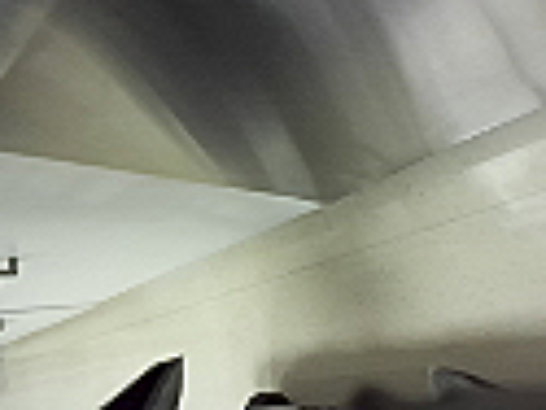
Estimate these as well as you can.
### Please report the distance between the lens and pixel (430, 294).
771 millimeters.

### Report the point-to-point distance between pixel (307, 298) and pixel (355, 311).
122 millimeters.

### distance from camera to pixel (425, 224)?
789 millimeters.

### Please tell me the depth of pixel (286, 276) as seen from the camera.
974 millimeters.

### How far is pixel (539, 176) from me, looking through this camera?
692 millimeters.

